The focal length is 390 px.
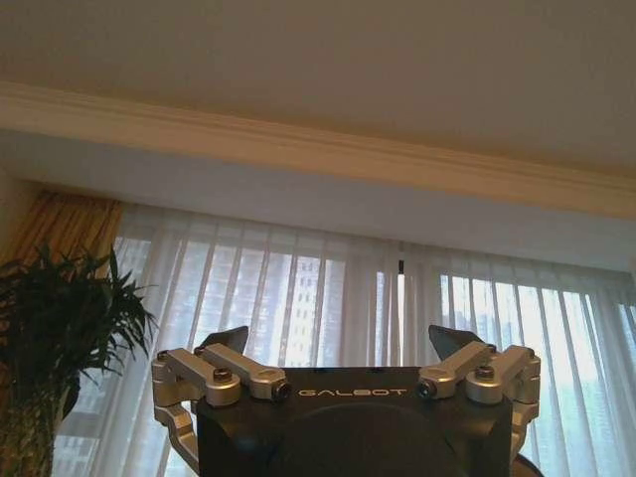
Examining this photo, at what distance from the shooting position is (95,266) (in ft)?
5.465

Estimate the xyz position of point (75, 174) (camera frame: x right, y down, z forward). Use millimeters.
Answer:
(-1329, -371, 2140)

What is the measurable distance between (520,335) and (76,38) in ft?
9.574

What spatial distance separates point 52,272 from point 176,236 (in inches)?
39.98

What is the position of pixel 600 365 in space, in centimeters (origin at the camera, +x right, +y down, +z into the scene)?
(186.9, 81.3, 254.4)

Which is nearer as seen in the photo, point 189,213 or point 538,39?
point 538,39

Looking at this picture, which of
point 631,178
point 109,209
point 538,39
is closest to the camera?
point 538,39

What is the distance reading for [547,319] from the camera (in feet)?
8.652

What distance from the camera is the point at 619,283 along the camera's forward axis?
2.808 metres

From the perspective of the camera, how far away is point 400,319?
8.438 feet

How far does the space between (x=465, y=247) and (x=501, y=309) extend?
53.4 cm

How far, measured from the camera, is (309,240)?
8.835 ft

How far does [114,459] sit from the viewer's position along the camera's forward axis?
6.789 ft

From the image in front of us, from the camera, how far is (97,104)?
6.101 feet

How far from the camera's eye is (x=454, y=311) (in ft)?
8.629

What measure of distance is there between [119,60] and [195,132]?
16.53 inches

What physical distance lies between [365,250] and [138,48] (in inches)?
69.64

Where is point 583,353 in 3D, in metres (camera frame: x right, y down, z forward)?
(1.770, 0.739, 2.563)

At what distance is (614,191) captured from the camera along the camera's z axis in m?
1.995

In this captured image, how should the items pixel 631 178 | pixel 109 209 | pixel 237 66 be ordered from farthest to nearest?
pixel 109 209 → pixel 631 178 → pixel 237 66

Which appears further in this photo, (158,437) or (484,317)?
(484,317)

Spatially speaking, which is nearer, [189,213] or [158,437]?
[158,437]

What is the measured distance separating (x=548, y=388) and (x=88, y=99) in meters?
2.989
